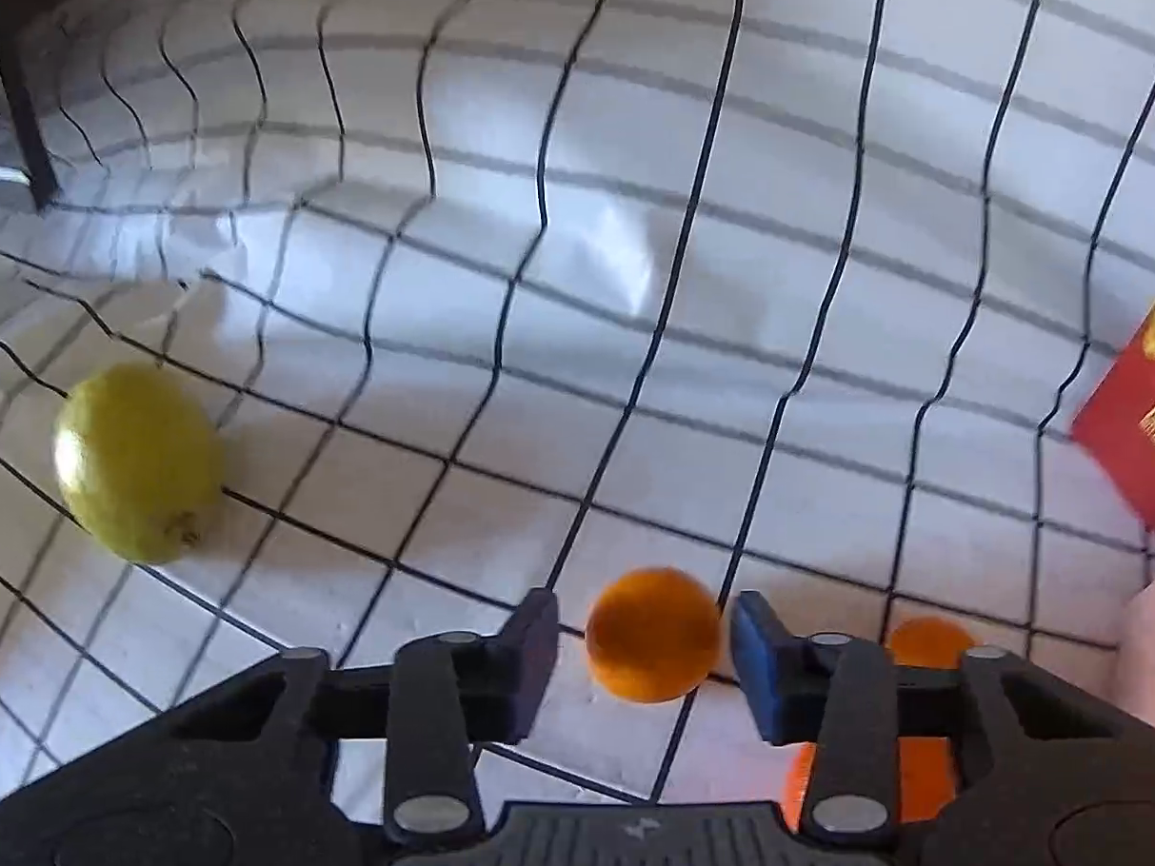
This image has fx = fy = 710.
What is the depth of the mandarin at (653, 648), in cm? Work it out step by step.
True size: about 3.4 cm
Endpoints: (653, 567), (653, 703)
Apparent size = 703 - 567 = 136 px
Distance = focal length * true size / apparent size = 710 * 3.4 / 136 = 17.8 cm
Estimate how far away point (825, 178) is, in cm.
20.1
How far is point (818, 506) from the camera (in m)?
0.213
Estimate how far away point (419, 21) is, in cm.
20.2
